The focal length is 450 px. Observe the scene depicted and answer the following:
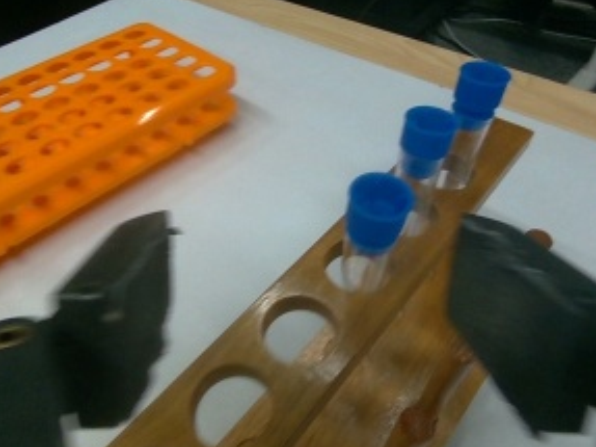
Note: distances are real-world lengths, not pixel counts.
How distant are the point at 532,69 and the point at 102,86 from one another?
1.658m

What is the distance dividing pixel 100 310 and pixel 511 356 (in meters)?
0.068

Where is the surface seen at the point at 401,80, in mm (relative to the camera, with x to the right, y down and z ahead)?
(86, -120, 385)

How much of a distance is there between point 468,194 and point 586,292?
0.355 ft

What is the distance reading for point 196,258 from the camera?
0.857 feet

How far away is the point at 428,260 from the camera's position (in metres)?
0.152

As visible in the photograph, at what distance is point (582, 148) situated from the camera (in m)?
0.322

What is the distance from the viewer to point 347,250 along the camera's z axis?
0.432ft

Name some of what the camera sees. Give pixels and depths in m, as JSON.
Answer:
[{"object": "wooden rack", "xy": [314, 377], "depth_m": 0.125}]

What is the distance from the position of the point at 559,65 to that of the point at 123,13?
1.596 metres

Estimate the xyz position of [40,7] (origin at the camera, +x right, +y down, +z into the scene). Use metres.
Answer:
(-0.545, -0.457, 0.908)

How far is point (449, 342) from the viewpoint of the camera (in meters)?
0.209

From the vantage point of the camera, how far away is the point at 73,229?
0.909 feet

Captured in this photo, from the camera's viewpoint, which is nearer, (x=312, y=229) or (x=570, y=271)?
(x=570, y=271)

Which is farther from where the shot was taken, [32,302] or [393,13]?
[393,13]

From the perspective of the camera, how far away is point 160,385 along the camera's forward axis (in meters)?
0.210

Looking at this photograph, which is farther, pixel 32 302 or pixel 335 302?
pixel 32 302

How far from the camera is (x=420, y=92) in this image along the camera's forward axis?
372mm
